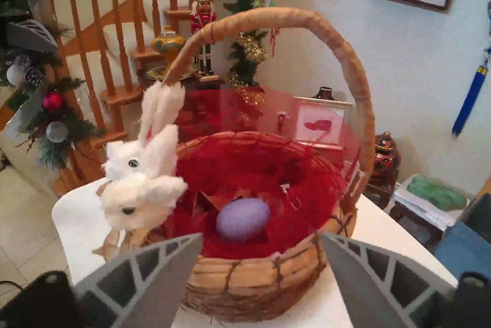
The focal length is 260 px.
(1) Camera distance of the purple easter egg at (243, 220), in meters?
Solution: 0.24 m.
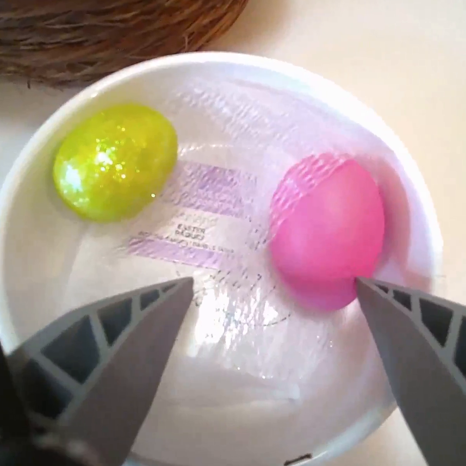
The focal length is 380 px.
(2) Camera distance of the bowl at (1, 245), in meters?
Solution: 0.10 m.
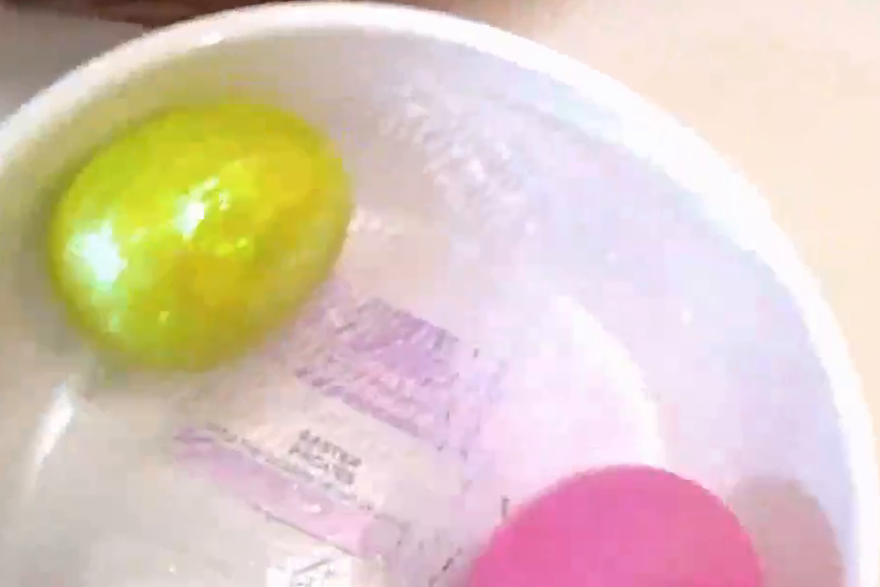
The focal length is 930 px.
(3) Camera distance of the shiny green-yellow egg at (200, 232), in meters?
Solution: 0.12 m.
